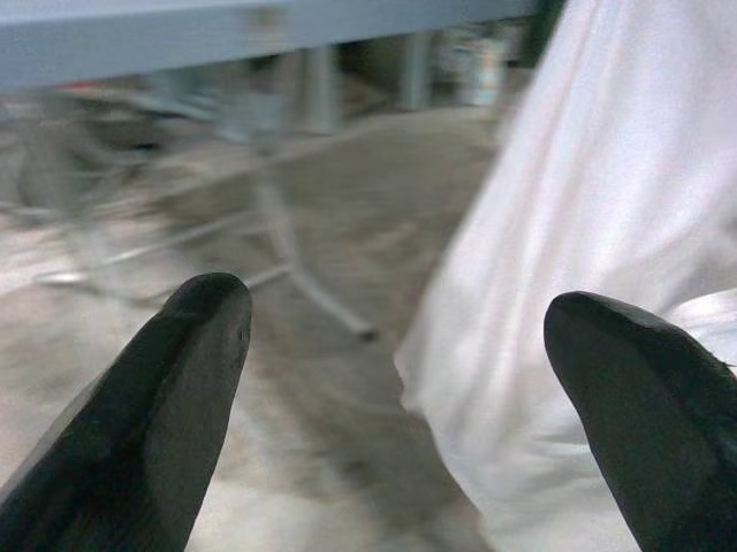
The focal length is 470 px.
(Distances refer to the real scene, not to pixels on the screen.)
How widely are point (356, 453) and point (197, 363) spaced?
33.66 inches

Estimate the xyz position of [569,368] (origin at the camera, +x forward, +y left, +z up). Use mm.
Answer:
(94, -39, -19)

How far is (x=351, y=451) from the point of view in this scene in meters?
0.868

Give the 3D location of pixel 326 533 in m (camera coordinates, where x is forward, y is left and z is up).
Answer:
(0.782, 0.083, -0.433)

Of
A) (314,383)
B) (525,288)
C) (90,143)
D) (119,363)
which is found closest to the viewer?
(119,363)

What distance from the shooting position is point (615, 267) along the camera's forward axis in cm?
31.1

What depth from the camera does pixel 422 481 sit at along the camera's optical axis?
0.843 m

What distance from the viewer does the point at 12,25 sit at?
0.301 m

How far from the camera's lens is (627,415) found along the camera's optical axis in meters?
0.075

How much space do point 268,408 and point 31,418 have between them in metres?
0.427

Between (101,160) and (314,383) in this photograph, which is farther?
(314,383)

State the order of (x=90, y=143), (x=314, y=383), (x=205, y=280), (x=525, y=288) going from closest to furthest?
(x=205, y=280), (x=525, y=288), (x=90, y=143), (x=314, y=383)

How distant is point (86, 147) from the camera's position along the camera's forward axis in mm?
799

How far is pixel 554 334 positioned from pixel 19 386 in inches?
43.13

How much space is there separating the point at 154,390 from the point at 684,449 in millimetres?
70

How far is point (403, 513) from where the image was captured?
80.9 centimetres

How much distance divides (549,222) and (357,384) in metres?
0.684

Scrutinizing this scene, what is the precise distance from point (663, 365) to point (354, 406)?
89.9cm

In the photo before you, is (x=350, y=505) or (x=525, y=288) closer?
(x=525, y=288)

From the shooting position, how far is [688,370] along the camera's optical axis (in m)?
0.067

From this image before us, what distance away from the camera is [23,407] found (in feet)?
2.842

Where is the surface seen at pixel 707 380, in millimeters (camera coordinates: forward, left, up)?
(64, -46, -14)

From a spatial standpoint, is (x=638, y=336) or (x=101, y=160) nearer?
(x=638, y=336)
